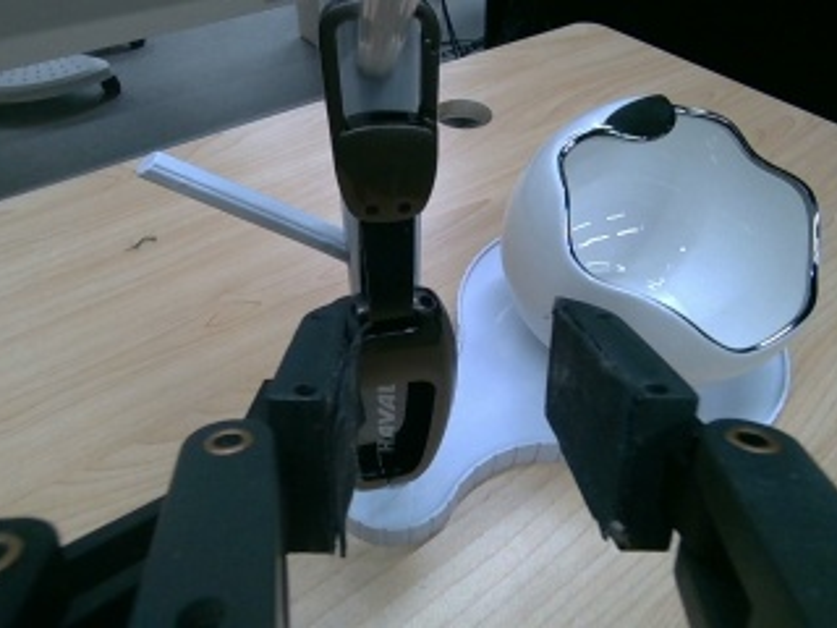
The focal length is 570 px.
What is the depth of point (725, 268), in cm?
27.8
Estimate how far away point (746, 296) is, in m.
0.26
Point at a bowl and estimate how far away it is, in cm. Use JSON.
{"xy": [660, 226], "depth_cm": 29.4}
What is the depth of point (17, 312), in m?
0.31
